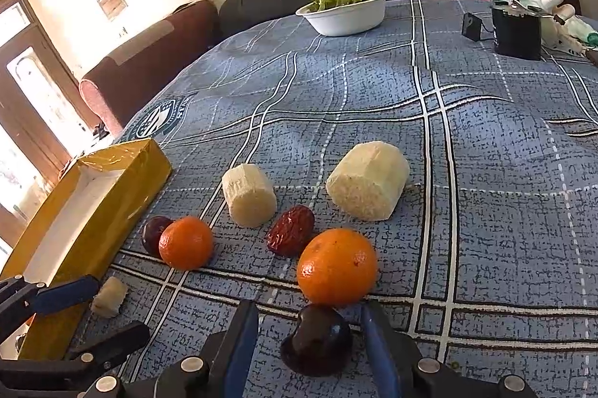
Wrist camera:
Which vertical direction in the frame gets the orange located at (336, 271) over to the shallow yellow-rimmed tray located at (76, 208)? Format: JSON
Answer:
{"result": "up"}
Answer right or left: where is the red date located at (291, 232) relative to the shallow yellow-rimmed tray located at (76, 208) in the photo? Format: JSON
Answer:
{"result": "right"}
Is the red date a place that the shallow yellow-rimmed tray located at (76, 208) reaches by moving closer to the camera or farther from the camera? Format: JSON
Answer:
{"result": "closer"}
